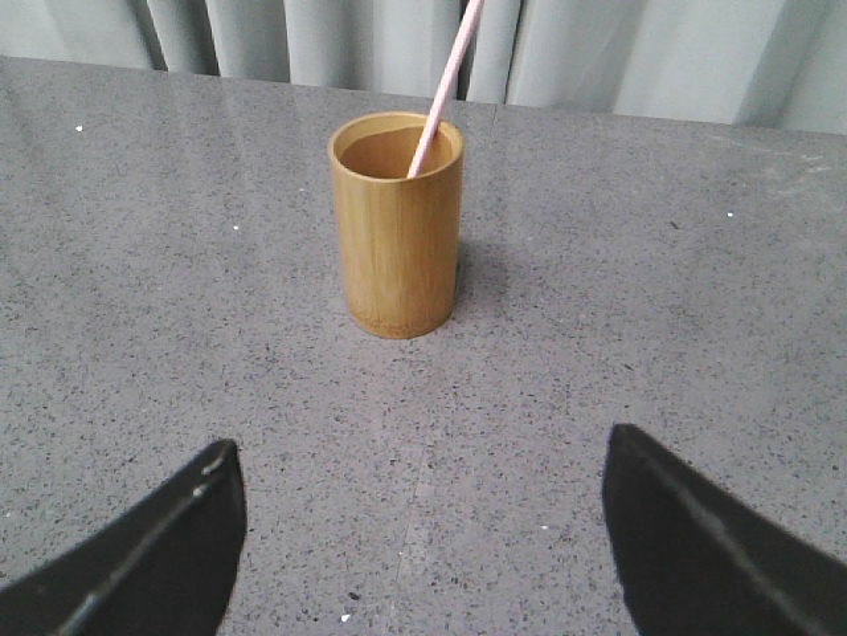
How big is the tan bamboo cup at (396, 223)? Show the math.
Real span ≈ 14.6 cm
Edges: (396, 113), (396, 337)
Apparent span = 337 - 113 = 224 px
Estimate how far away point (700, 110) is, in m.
0.683
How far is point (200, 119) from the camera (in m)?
0.666
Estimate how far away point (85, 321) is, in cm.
45.7
